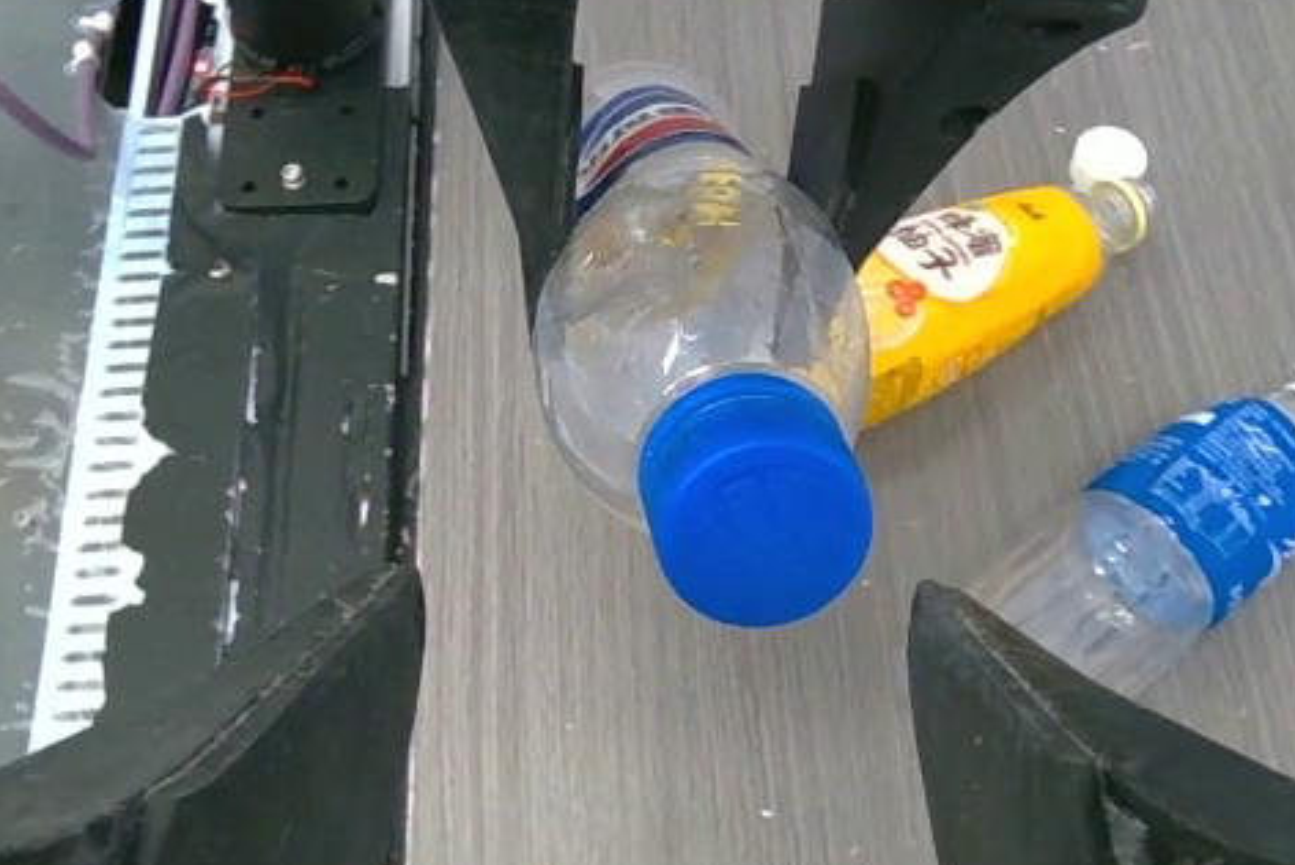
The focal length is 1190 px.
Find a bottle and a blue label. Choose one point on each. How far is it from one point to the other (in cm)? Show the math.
Bottle: at (703, 322), depth ≈ 17.9 cm
Blue label: at (1227, 473), depth ≈ 41.5 cm
Gap across the image ≈ 19.0 cm
Depth gap = 41.5 − 17.9 = 23.6 cm
Total distance = √(gap across the image² + depth gap²) = √(19.0² + 23.6²) = 30.3 cm
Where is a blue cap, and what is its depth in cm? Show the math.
Pixel: (750, 481)
Opposite edges: (716, 380), (796, 620)
Apparent size = √((796 − 716)² + (620 − 380)²) = 253 px
Actual size ≈ 3.5 cm
Depth = focal length × actual size / apparent size = 1190 × 3.5 / 253 = 16.5 cm
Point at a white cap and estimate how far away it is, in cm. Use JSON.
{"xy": [1107, 152], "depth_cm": 51.9}
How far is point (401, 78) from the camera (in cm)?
54.7
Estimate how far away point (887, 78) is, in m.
0.188
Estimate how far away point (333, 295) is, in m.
0.504
